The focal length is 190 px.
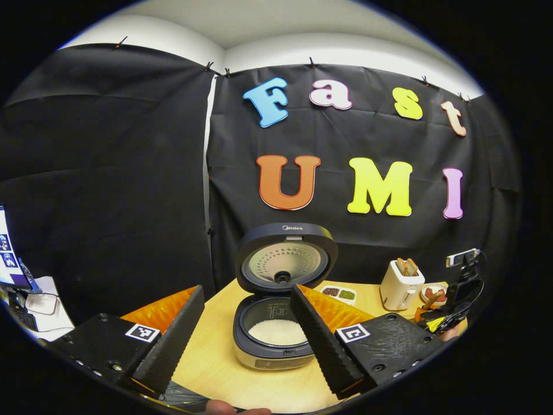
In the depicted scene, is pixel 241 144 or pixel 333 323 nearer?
pixel 333 323

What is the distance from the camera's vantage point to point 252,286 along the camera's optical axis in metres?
0.402

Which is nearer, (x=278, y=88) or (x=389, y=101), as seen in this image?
(x=389, y=101)

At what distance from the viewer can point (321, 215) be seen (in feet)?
2.759

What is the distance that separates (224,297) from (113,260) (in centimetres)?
48.4

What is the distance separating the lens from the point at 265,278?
0.412 meters

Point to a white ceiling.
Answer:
(255, 29)

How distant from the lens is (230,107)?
35.26 inches

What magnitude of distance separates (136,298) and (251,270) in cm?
67.5

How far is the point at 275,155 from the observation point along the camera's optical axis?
2.904ft

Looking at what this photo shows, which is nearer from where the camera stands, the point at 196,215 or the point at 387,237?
the point at 387,237

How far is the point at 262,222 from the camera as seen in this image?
91.4cm

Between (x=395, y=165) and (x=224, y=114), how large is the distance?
948 mm

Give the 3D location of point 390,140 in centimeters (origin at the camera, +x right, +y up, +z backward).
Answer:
(55.4, 36.0, -70.3)

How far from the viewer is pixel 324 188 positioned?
0.834 metres

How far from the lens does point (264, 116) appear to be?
2.858 ft

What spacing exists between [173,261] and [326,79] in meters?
1.350

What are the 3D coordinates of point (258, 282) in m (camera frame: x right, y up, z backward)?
(-0.038, -0.204, -0.406)
